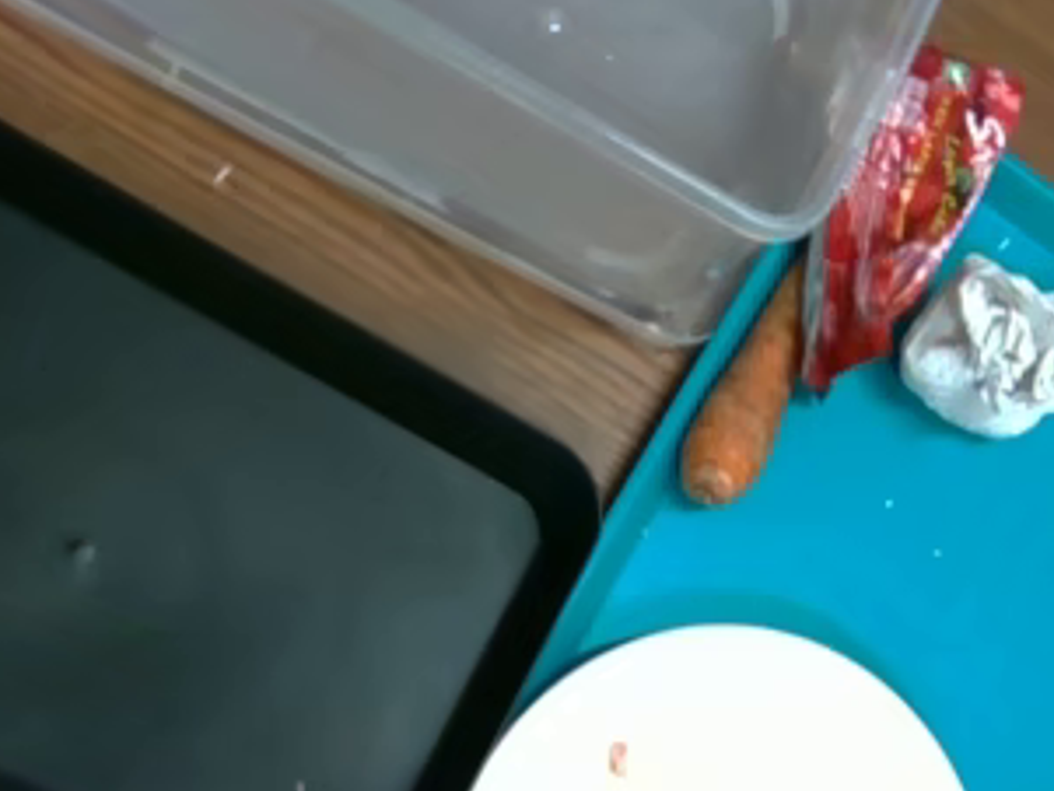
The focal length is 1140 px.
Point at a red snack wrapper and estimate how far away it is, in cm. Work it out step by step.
Location: (880, 243)
Endpoints: (805, 377), (980, 70)
Apparent size = √((980 − 805)² + (377 − 70)²) = 353 px
Physical size ≈ 12.9 cm
Depth = focal length × physical size / apparent size = 1140 × 12.9 / 353 = 41.7 cm
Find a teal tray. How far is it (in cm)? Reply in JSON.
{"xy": [999, 568], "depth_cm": 42.7}
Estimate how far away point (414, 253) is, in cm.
38.5
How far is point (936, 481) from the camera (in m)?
0.425
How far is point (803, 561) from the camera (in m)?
0.405
